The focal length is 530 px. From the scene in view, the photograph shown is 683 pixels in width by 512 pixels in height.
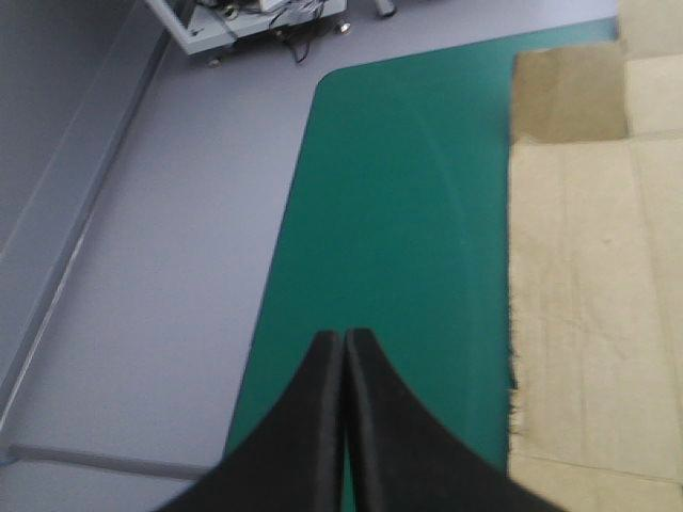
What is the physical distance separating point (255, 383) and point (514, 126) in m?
0.332

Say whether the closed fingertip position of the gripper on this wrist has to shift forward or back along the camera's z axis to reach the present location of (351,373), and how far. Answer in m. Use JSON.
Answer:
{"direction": "back", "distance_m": 0.025}

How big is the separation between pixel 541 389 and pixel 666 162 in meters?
0.215

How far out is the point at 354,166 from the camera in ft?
1.812

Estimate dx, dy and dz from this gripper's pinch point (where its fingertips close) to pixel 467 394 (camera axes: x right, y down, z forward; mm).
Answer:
(93, 87, 263)

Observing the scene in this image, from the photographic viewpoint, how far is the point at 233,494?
61mm

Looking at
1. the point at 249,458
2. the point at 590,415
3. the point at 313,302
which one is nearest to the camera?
the point at 249,458

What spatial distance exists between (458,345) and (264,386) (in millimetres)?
168

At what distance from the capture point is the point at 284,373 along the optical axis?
450 mm

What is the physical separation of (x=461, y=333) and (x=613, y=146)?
21.0cm

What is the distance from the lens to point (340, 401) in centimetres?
9.3

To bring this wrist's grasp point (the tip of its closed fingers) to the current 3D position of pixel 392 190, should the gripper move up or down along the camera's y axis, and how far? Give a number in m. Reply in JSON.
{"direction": "up", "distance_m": 0.070}

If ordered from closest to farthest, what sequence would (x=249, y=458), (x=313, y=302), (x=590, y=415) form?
(x=249, y=458)
(x=590, y=415)
(x=313, y=302)

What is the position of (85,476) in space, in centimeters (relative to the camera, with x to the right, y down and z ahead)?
(-25.6, 25.1, 54.3)

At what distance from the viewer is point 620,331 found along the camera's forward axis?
36.9cm

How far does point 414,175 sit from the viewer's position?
0.516m

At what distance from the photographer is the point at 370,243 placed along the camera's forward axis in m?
0.490

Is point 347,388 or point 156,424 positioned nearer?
point 347,388

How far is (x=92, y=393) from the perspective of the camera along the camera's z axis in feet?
2.048

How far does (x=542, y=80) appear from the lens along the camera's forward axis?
0.462 m

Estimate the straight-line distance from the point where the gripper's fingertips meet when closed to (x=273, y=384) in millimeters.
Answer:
347

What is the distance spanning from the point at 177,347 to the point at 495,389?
38.1 cm

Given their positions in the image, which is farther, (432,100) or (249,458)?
(432,100)

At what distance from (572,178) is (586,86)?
3.12 inches

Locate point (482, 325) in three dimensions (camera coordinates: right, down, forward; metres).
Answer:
(0.112, 0.074, 0.408)

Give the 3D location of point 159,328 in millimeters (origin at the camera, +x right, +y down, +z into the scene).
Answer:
(-215, 119, 642)

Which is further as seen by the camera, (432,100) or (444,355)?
(432,100)
